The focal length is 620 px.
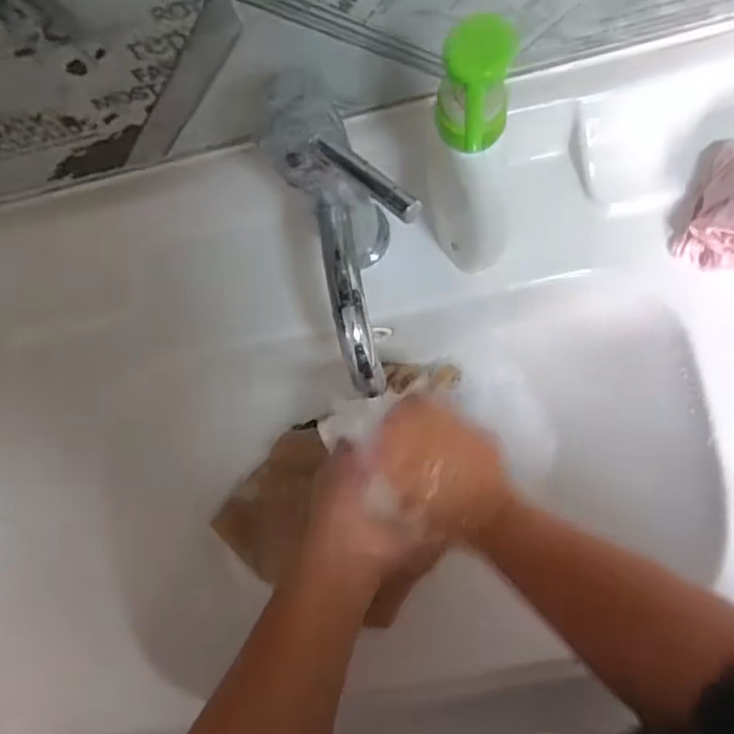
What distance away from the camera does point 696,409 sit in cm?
45.3

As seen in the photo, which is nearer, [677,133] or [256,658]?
[256,658]

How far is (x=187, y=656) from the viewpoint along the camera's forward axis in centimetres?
50.1

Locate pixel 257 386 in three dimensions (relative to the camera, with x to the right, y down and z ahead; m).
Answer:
(-0.096, 0.022, 0.564)

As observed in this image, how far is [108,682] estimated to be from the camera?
51.5cm

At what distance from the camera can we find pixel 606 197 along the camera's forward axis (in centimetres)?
48.1

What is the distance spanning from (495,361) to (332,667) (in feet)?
0.980

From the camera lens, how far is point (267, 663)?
1.221 feet

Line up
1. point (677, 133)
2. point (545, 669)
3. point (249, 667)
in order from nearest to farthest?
point (249, 667)
point (677, 133)
point (545, 669)

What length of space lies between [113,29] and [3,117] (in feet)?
0.351

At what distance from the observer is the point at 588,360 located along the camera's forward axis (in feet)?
1.690

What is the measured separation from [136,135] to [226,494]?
0.953ft

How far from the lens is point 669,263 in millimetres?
465

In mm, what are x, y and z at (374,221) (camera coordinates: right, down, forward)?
(8, -107, 492)

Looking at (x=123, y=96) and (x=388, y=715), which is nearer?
(x=123, y=96)

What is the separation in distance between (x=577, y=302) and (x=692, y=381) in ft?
0.364

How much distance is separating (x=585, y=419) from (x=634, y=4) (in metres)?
0.293

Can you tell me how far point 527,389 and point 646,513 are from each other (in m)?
0.147

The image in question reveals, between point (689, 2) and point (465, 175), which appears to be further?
point (465, 175)

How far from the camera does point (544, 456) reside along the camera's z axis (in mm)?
543

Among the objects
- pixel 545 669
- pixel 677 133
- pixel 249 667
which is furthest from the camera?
pixel 545 669

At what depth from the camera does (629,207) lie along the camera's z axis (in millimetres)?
479

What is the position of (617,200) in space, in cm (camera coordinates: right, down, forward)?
(19.3, -12.3, 48.0)
